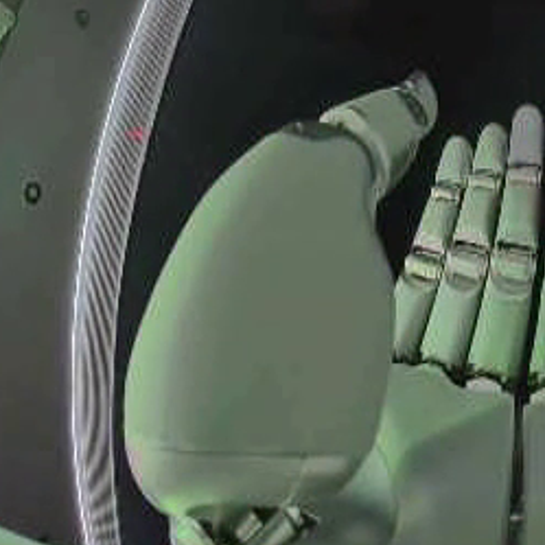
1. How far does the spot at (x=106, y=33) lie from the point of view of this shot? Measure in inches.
41.2
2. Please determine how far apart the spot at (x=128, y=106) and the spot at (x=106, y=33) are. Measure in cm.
30.1
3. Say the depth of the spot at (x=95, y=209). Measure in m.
1.101
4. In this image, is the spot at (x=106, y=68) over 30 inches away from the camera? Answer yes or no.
Yes.
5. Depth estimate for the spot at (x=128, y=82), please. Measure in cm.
109.5
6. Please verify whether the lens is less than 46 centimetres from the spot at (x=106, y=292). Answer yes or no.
No.
